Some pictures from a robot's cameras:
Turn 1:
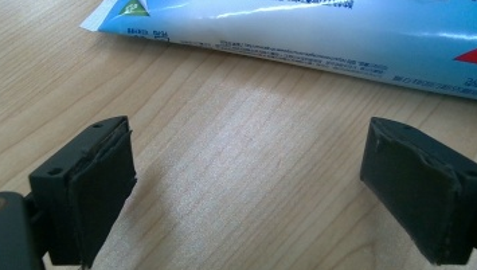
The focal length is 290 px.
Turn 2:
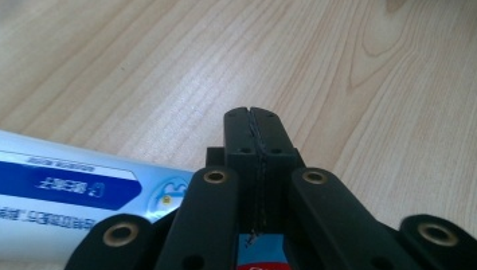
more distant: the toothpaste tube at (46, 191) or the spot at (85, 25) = spot at (85, 25)
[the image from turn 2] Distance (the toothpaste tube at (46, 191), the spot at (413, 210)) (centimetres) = 15.5
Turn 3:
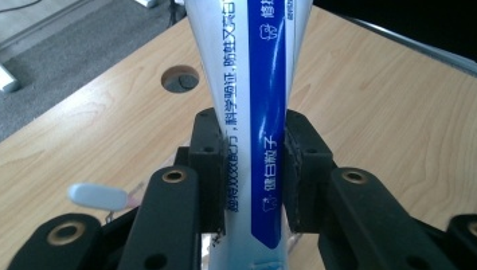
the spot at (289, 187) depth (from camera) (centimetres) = 8.6
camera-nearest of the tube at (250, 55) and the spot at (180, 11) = tube at (250, 55)
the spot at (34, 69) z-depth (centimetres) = 120.8
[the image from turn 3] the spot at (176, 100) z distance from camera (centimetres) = 35.3
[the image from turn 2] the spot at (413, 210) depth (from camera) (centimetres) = 14.1
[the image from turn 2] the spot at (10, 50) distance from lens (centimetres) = 14.2
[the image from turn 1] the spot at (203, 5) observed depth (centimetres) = 11.7
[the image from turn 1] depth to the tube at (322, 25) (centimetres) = 10.9
